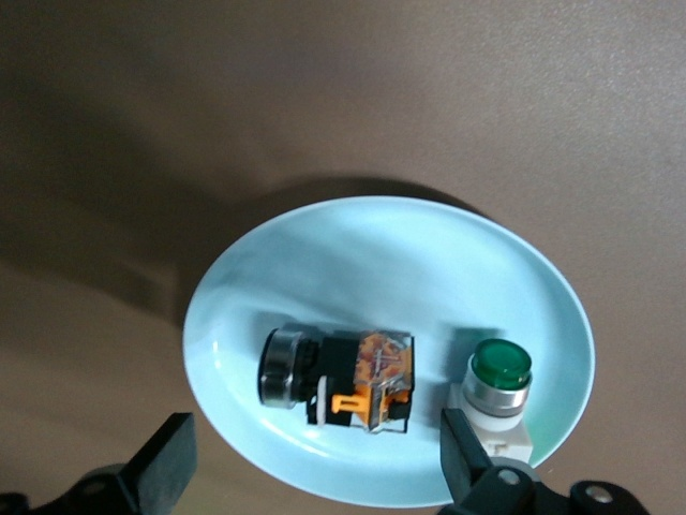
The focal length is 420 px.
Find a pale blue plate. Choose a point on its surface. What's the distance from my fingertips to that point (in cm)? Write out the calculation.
Where the fingertips would meet: pixel (320, 419), depth ~ 16.4 cm
Pale blue plate: pixel (432, 270), depth ~ 17.4 cm
Forward = object depth - fingertip depth = 17.4 - 16.4 = 1.0 cm
Right of the fingertips ~ 4.6 cm
Down from the fingertips ~ -5.9 cm
Straight-line distance = sqrt(forward**2 + right**2 + down**2) = sqrt(1.0**2 + 4.6**2 + (-5.9)**2) = 7.5 cm
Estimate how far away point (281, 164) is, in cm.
16.2
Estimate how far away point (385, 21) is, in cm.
13.4
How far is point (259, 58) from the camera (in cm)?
14.4
